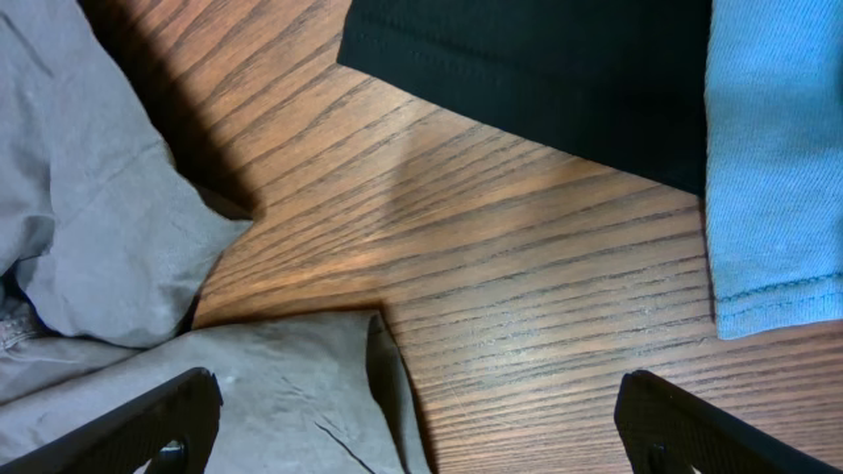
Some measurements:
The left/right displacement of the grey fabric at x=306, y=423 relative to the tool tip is 6 centimeters to the left.
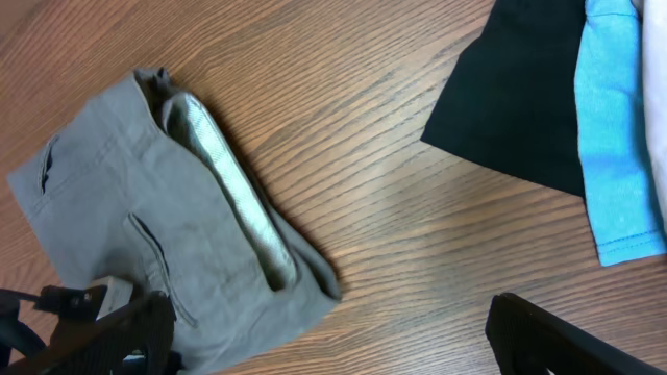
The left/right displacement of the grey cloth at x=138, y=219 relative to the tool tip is 19 centimeters to the left.
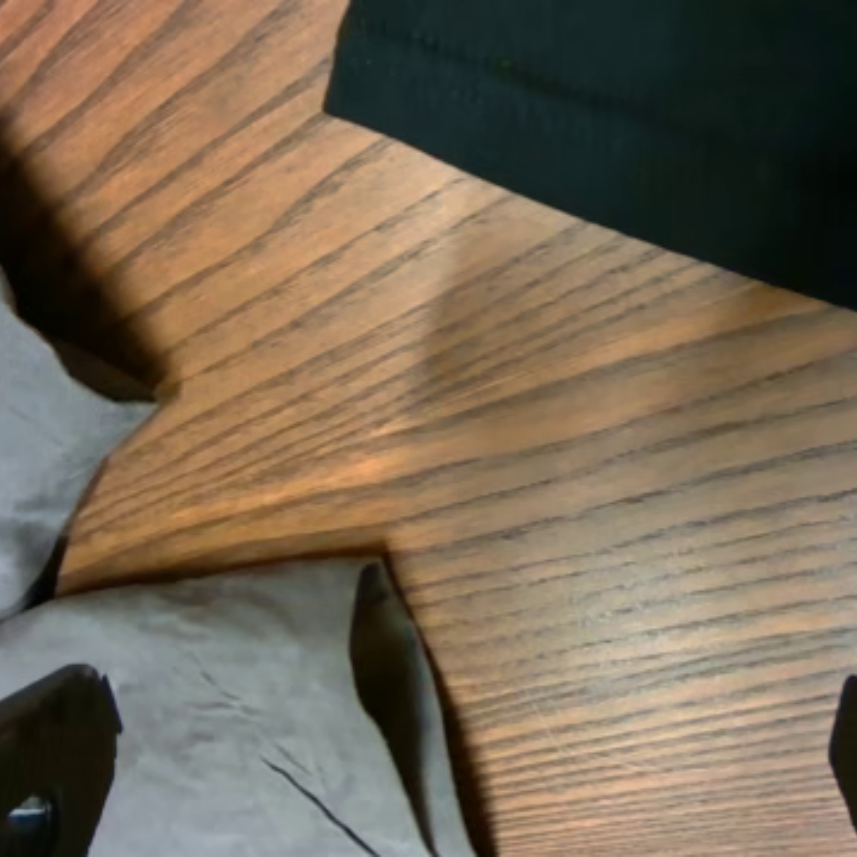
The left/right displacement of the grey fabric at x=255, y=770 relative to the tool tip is 6 centimeters to the left.
